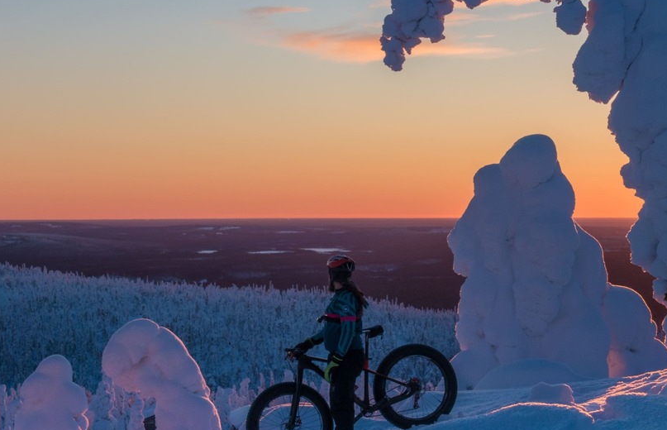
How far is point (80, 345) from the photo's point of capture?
3714cm

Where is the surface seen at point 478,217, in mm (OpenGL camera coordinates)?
(2514, -35, -14365)

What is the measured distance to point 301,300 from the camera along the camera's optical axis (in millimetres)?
48058

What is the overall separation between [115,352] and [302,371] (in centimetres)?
709

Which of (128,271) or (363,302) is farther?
(128,271)

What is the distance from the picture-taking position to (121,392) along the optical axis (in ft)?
83.4

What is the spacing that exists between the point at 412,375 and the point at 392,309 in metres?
37.7

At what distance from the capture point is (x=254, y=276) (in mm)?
72403

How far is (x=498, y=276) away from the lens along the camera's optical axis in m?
14.2

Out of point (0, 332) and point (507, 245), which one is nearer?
point (507, 245)

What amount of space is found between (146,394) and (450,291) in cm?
4711

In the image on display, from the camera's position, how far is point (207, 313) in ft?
143

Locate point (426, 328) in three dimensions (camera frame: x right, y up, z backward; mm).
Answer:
(4561, -5552, -40449)

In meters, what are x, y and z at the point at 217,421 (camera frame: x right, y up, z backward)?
(-2.08, -3.70, -14.82)

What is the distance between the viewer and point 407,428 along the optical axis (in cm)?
830

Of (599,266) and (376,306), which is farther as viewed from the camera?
(376,306)

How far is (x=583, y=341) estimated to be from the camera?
13.7 m

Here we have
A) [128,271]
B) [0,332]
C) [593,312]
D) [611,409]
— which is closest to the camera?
[611,409]

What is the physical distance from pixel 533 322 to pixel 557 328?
44 centimetres

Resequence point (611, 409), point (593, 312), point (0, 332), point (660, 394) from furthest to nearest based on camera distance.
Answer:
1. point (0, 332)
2. point (593, 312)
3. point (660, 394)
4. point (611, 409)

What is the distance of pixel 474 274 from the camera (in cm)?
1442

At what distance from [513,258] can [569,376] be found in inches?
113

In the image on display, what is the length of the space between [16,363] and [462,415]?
29.6 metres
